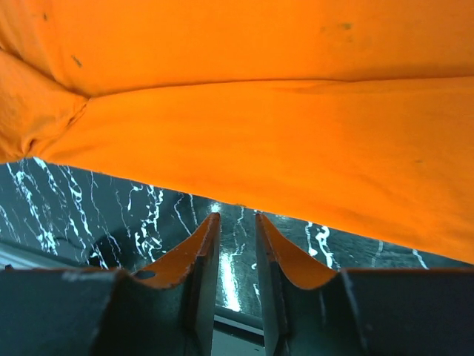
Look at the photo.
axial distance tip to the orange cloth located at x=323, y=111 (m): 0.089
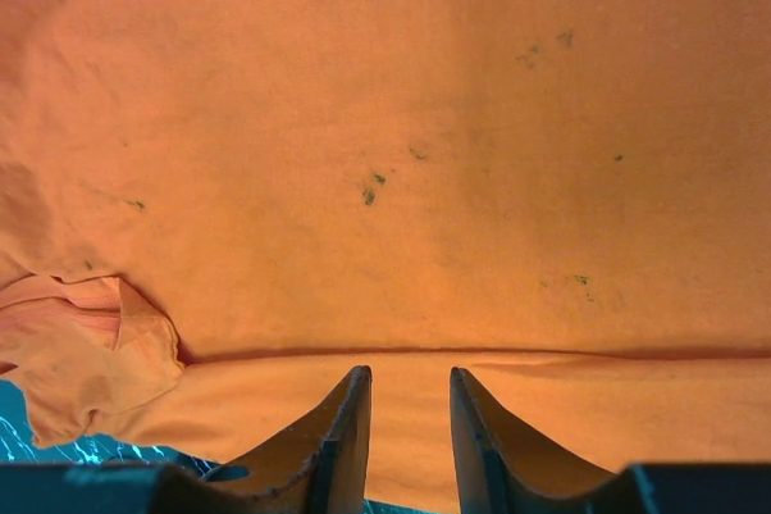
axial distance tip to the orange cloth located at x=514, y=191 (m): 0.071
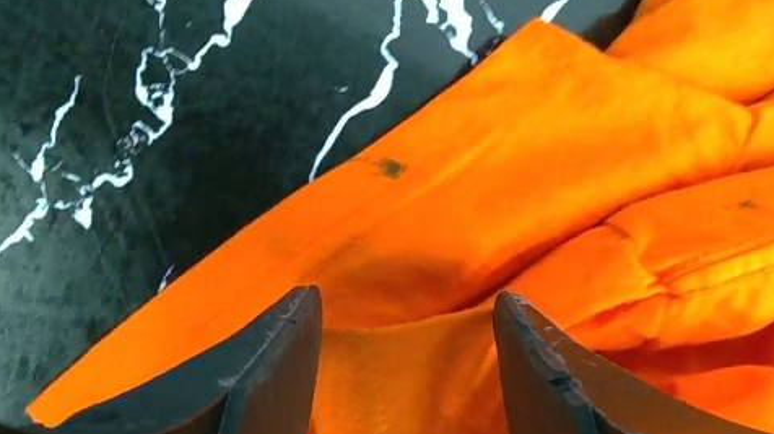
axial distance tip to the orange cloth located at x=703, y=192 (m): 0.033
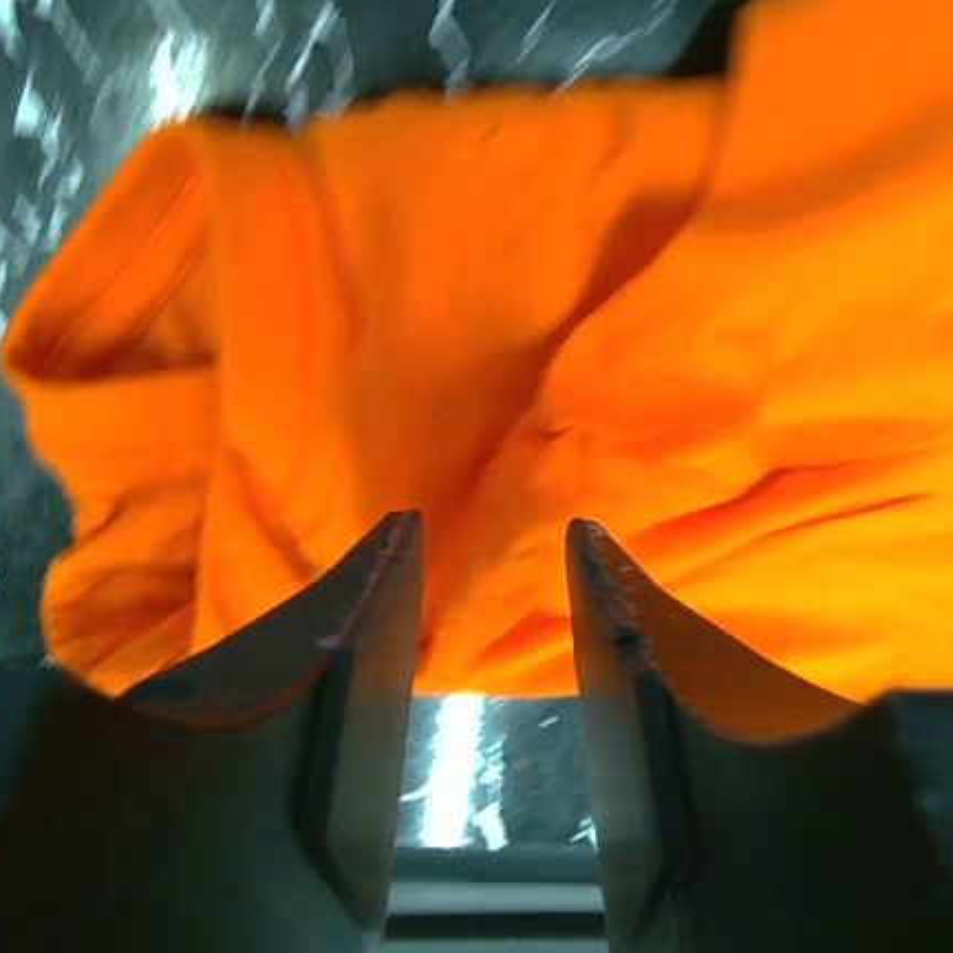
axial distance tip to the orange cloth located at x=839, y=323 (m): 0.047
